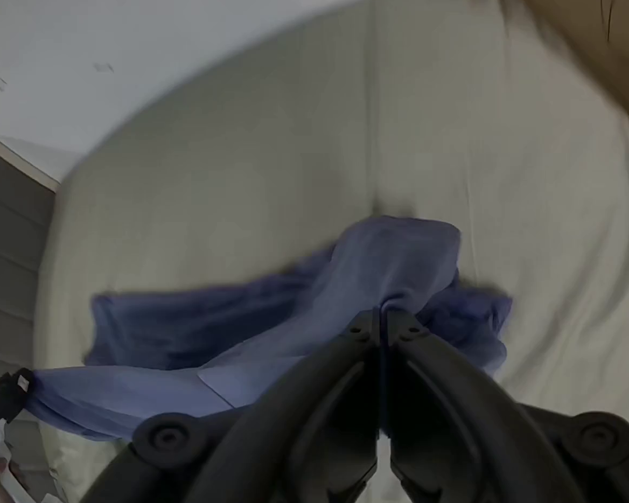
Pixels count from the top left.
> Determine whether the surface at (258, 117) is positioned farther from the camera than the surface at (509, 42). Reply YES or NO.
YES.
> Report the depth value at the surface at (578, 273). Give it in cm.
21.2 centimeters.
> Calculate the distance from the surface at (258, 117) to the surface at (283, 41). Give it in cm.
20.7 centimeters.
